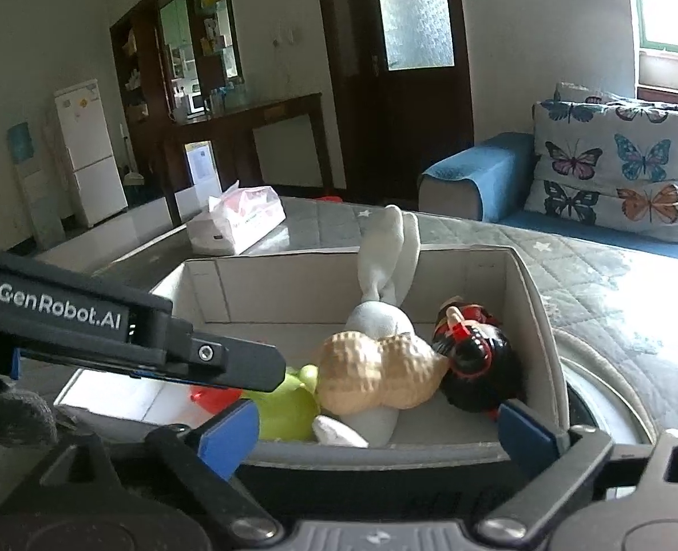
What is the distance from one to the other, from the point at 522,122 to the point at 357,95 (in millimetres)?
1057

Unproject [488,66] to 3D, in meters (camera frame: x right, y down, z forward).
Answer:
(0.663, -0.974, 1.698)

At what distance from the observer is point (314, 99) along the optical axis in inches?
95.37

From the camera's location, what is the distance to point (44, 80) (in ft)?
10.378

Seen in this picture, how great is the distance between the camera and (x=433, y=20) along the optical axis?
209.4cm

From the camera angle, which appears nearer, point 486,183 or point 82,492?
point 82,492

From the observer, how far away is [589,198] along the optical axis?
1.233m

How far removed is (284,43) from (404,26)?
752 millimetres

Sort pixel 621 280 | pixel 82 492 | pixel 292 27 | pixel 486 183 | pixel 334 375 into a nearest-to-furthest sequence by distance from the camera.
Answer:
1. pixel 82 492
2. pixel 334 375
3. pixel 621 280
4. pixel 486 183
5. pixel 292 27

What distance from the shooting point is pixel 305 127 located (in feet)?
8.473

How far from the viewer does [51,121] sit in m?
3.335

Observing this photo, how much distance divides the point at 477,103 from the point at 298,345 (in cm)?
184.7

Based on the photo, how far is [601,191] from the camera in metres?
1.212

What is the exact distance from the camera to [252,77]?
2.662 meters

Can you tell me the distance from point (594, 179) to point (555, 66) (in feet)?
2.092

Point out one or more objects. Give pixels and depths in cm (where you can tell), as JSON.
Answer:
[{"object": "peanut toy", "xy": [378, 372], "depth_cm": 21.3}, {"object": "rabbit plush", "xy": [383, 301]}]

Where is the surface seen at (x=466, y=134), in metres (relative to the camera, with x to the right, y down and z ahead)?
(0.615, -0.705, 1.962)

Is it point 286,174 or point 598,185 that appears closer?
point 598,185
